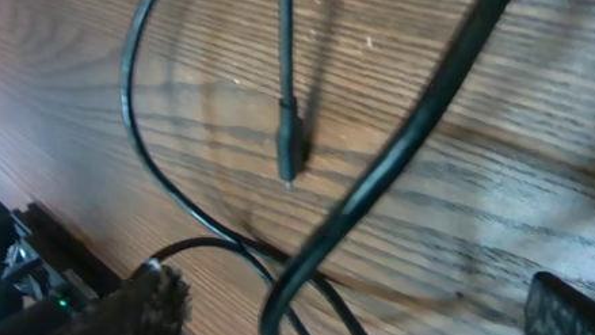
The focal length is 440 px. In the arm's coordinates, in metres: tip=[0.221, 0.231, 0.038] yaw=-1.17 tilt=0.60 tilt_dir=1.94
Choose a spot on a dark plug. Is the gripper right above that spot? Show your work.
Dark plug: at (289, 137)
Going straight down, the gripper lands at: (456, 191)
Error right in the picture ≈ -0.063 m
Error up in the picture ≈ 0.003 m
Picture right, in the arm's axes = (cos(yaw), sin(yaw)) = (cos(-1.17), sin(-1.17)) = (0.390, -0.921)
Picture up, in the arm's axes = (-sin(yaw), cos(yaw)) = (0.921, 0.390)
Move = error right · picture right + error up · picture up = -0.063 · (0.390, -0.921) + 0.003 · (0.921, 0.390) = (-0.022, 0.059) m
Goal = tip + move = (0.221, 0.231) + (-0.022, 0.059) = (0.199, 0.290) m
Length of the move = √((-0.022)² + 0.059²) = 0.063 m
Lined up (within 0.02 m)? 0.063 ≥ 0.02, so no
